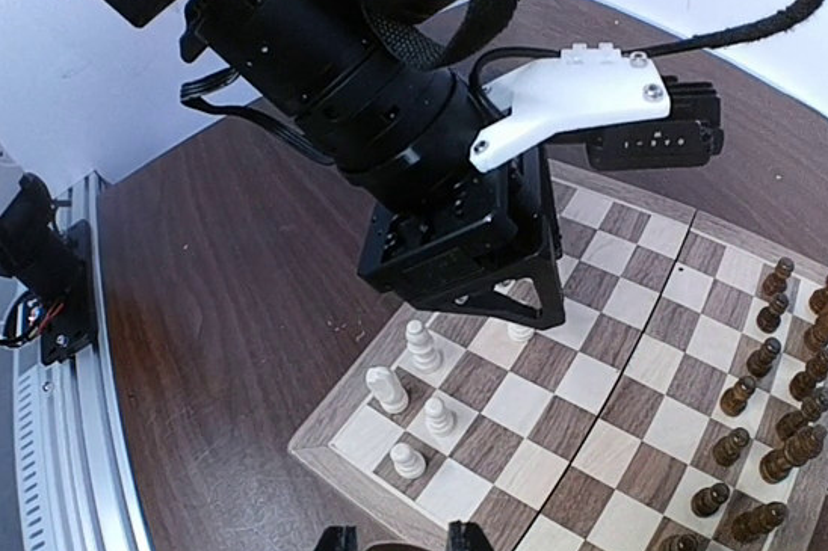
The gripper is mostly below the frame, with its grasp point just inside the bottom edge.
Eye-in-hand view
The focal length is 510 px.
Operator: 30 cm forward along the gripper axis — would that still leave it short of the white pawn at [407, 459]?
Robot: no
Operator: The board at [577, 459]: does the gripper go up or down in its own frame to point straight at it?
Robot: down
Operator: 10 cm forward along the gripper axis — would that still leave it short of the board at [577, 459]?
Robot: yes
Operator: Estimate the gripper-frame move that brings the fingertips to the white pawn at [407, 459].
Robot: 0.5 cm right, then 9.9 cm down, then 12.9 cm forward
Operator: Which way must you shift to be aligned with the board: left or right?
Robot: right
